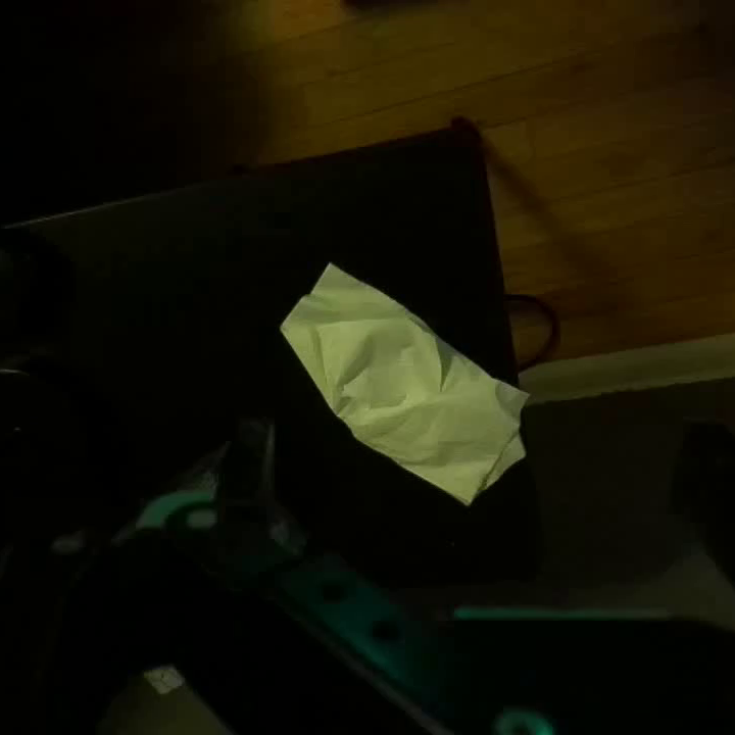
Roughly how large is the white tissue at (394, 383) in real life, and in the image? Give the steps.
True size ~ 21.9 cm
Edges: (293, 310), (509, 465)
Apparent size = sqrt((509 - 293)**2 + (465 - 310)**2) = 266 px
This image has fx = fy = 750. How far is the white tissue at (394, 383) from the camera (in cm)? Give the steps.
Distance = focal length * true size / apparent size = 750 * 21.9 / 266 = 61.7 cm
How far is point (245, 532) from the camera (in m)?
0.12
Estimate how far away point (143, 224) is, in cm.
62.4
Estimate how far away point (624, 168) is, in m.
1.13
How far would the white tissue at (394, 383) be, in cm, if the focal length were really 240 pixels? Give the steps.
Distance = focal length * true size / apparent size = 240 * 21.9 / 266 = 19.8 cm
